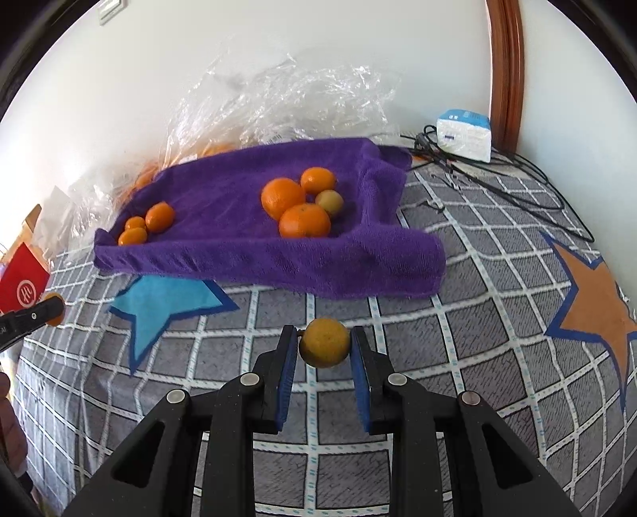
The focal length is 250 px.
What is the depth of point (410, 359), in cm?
13.1
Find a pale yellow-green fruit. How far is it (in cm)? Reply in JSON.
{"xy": [330, 200], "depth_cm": 20.6}
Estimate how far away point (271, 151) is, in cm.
30.6
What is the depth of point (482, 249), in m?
0.173
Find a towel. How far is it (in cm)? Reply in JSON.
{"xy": [239, 206], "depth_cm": 25.9}
